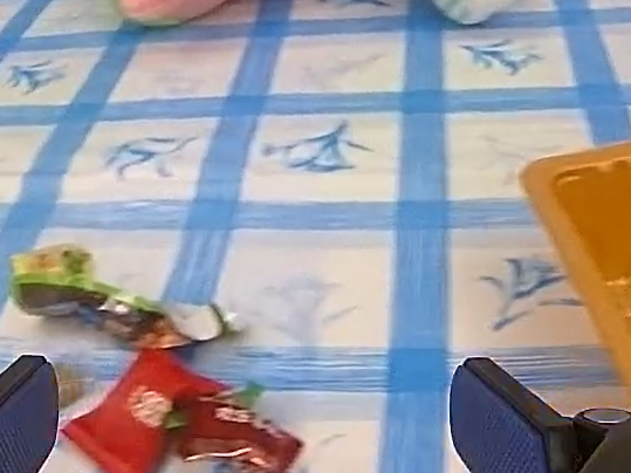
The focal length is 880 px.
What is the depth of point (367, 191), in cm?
50.0
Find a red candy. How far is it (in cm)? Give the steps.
Position in the image: (123, 434)
Edges: (96, 465), (182, 363)
Size in the image = √((182 − 96)² + (465 − 363)²) = 133 px
Physical size ≈ 6.0 cm
Distance from the camera = focal length × physical size / size in the image = 880 × 6.0 / 133 = 39.7 cm
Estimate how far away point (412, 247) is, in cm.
45.7
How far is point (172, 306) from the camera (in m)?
0.418
